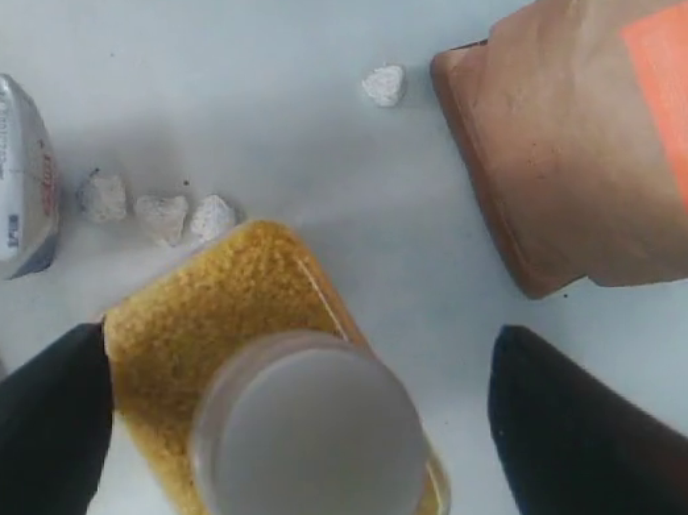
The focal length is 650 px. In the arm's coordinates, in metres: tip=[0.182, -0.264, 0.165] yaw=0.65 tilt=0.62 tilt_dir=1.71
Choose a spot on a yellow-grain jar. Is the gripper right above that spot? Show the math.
Yellow-grain jar: pixel (272, 307)
Going straight down, the gripper lands at: (304, 371)
Error right in the image: about -0.003 m
Error up in the image: about 0.012 m
Image right, in the arm's axes = (cos(yaw), sin(yaw)) = (cos(0.65), sin(0.65)) = (0.796, 0.605)
Image up, in the arm's axes = (-sin(yaw), cos(yaw)) = (-0.605, 0.796)
Move = error right * image right + error up * image up = -0.003 * (0.796, 0.605) + 0.012 * (-0.605, 0.796) = (-0.010, 0.008) m
Goal = tip + move = (0.182, -0.264) + (-0.010, 0.008) = (0.172, -0.256) m
Length of the move = sqrt((-0.010)^2 + 0.008^2) = 0.013 m
Lined up (within 0.02 m)? 0.013 < 0.02, so yes
